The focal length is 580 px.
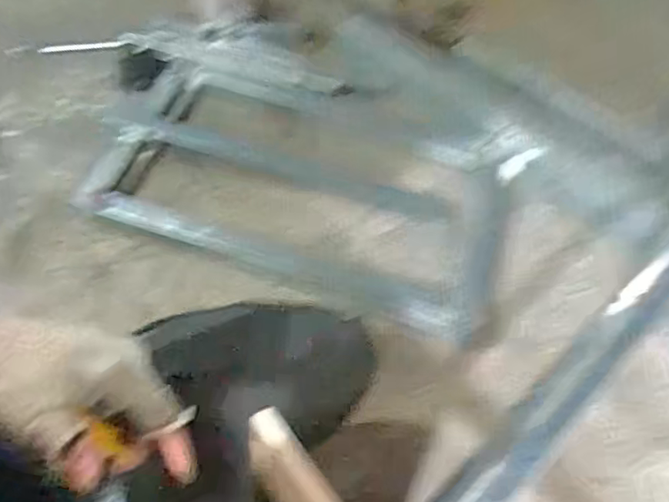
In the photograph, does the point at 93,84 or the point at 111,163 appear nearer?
the point at 111,163

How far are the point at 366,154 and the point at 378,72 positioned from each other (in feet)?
0.782

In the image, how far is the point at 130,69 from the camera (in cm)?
113.7

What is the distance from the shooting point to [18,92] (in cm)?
115.6

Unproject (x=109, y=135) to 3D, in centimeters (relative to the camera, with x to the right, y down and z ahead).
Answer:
(-39.2, -20.2, 99.7)

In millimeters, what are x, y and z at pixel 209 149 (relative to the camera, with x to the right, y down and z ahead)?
(-225, -182, 1033)

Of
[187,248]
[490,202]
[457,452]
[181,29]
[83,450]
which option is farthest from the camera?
[181,29]

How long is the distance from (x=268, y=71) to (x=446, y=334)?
2.081 ft

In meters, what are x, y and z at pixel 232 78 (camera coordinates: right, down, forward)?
(-0.202, -0.344, 1.148)

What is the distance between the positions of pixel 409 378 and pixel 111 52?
845mm

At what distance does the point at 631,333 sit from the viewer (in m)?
0.910

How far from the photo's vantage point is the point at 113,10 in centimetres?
153.7

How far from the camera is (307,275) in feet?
3.023

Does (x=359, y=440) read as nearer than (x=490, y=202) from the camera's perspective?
Yes

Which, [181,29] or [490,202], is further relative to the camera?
[181,29]

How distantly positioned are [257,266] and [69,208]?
0.327 m

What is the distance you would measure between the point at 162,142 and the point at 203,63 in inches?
9.91

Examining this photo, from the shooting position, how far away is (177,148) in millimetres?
996

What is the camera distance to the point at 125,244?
92.8cm

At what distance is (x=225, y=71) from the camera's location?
3.784 feet

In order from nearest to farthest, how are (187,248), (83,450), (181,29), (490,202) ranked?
1. (83,450)
2. (187,248)
3. (490,202)
4. (181,29)

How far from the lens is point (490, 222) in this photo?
3.331 feet

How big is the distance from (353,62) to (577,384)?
0.741 m
